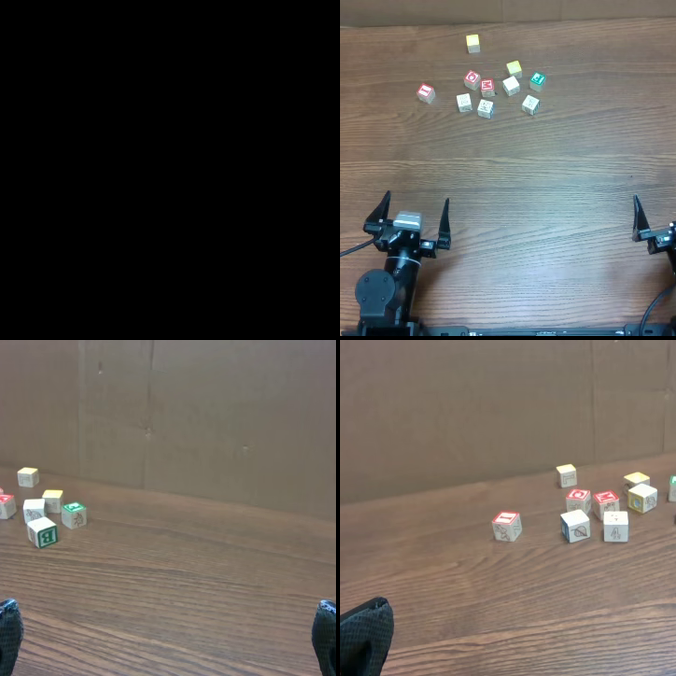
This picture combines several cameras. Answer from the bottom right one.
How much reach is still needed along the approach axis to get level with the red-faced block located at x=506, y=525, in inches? 11.3 in
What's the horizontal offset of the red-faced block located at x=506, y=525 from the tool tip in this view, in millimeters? Left: 55 mm
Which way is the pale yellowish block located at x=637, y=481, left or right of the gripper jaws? Right
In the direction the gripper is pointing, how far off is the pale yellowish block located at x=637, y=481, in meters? 0.372 m
